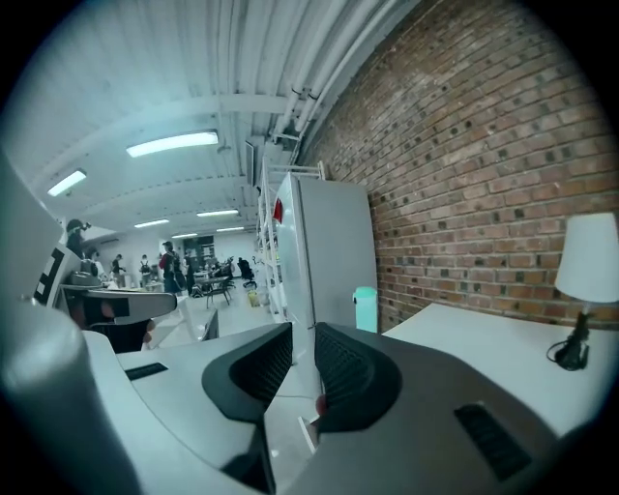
Q1. what depth is the spot at [231, 215] at
I need it in centimetres. Number only.
A1. 383

Q2. whether the spot at [235, 174] is farther from the viewer than the spot at [407, 234]
Return a boolean.
A2. True

Q3. Compute the depth of the spot at [257, 304] in camera coordinates. I need it in centimetres. Number only.
A3. 290

Q4. Work out how far the spot at [424, 157] is from the camera's viewpoint. I need it in centimetres. Number only.
A4. 57

Q5. Depth estimate for the spot at [370, 265], please. I need it in centimetres. Number only.
A5. 90

Q6. What distance is the spot at [286, 273] from the camera at (centimetres)? Number only.
A6. 99

